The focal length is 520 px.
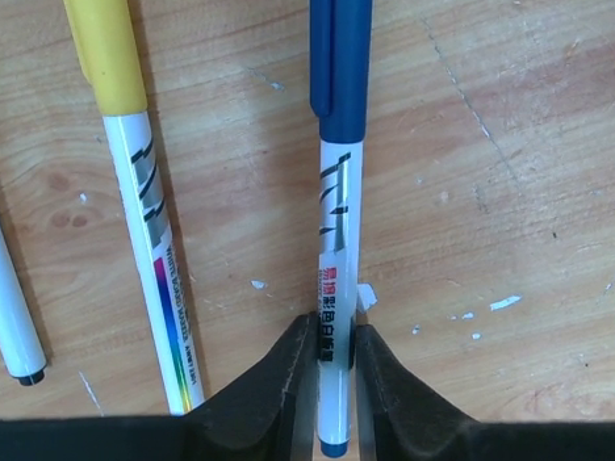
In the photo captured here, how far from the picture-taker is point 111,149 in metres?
0.12

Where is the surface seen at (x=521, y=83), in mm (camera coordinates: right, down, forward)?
(50, -35, 120)

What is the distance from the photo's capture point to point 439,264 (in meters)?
0.14

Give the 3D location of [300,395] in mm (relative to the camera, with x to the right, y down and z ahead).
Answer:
(-1, 32, 96)

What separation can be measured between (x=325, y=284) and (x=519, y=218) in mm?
54

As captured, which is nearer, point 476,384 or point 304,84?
point 304,84

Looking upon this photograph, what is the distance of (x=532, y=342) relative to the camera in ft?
0.48

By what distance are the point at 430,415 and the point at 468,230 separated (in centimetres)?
6.9

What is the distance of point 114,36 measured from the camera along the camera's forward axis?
0.375 ft

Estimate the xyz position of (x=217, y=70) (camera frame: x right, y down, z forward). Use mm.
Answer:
(-21, -37, 124)

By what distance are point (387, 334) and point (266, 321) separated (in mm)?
36

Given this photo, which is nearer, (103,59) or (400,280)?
(103,59)

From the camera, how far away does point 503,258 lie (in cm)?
13.7

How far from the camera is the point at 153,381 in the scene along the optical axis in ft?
0.53

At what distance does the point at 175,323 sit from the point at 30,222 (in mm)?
48

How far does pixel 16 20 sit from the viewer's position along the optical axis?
0.12 m

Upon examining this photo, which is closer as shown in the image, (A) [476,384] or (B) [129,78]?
(B) [129,78]

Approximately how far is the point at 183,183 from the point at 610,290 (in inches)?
4.75

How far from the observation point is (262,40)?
0.12 meters

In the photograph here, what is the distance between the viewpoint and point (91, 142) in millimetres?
133
